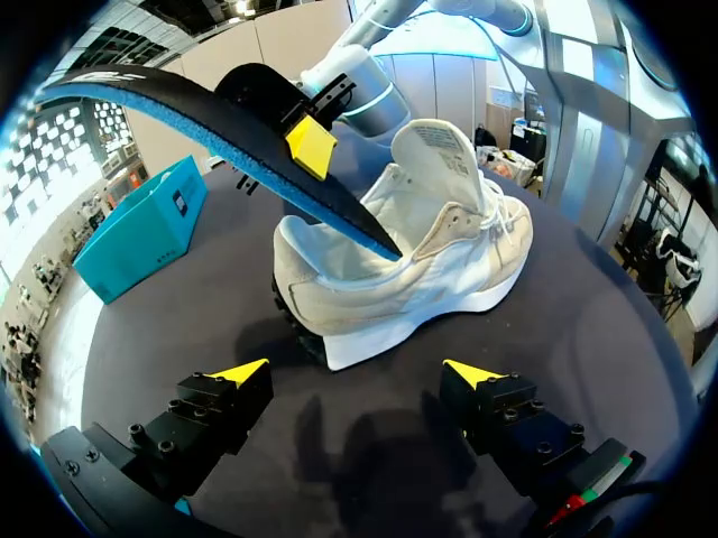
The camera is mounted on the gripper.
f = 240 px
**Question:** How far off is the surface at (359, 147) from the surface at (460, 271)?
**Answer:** About 22.2 inches.

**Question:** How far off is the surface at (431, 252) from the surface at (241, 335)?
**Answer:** About 8.3 inches.

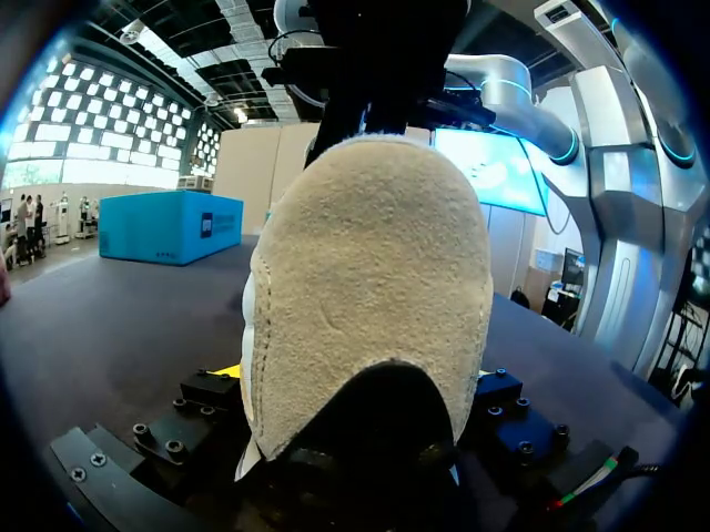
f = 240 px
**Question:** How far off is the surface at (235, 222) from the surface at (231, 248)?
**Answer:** About 3.7 inches.

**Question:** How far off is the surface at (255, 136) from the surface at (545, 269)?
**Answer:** About 146.0 inches.

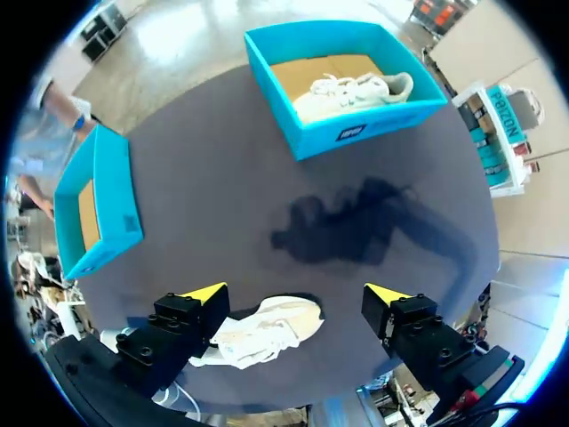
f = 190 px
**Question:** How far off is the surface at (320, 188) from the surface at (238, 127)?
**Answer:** About 8.8 inches.

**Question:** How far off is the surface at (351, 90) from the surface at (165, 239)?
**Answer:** About 19.7 inches.

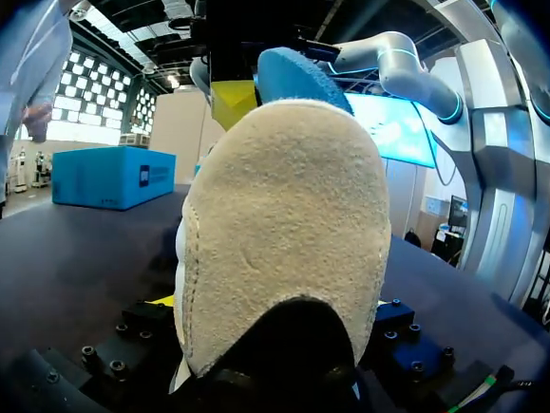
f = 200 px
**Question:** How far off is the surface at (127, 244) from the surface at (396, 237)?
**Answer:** About 20.8 inches.

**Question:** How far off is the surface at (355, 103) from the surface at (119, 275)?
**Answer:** About 87.2 inches.

